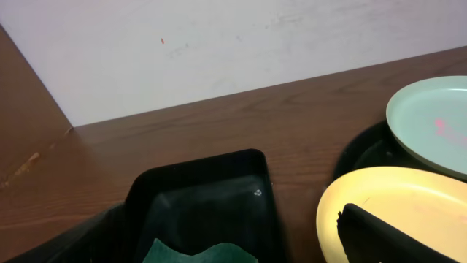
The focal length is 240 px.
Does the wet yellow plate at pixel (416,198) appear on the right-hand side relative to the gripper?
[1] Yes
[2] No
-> [1] Yes
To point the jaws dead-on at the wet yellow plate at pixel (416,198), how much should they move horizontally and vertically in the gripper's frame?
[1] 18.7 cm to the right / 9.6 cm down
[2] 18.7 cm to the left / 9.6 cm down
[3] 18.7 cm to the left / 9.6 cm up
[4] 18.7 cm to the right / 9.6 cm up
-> [1] 18.7 cm to the right / 9.6 cm down
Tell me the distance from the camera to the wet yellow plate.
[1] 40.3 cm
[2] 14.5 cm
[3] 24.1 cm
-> [3] 24.1 cm
